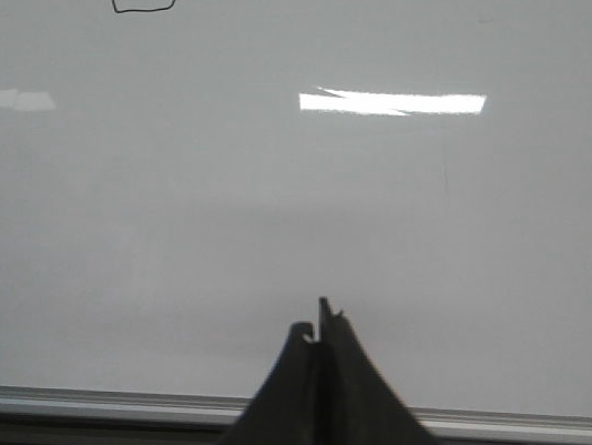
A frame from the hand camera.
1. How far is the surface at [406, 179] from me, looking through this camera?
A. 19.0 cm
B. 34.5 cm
B
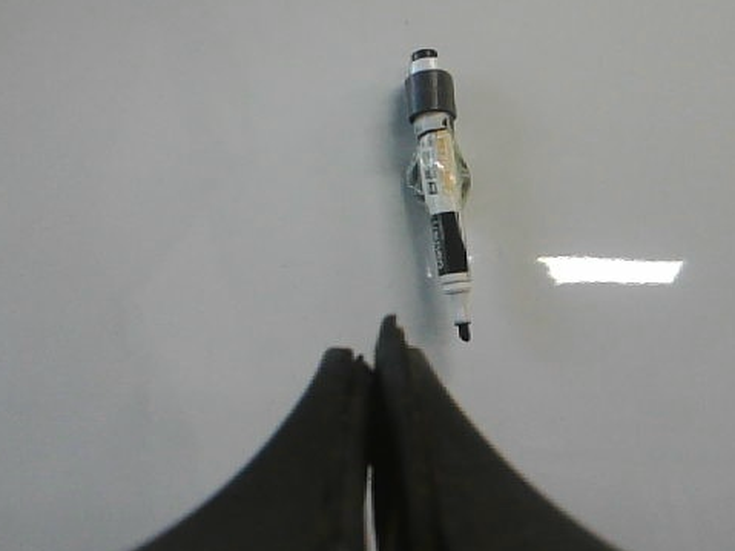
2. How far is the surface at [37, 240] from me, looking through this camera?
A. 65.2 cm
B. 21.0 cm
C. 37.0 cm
C
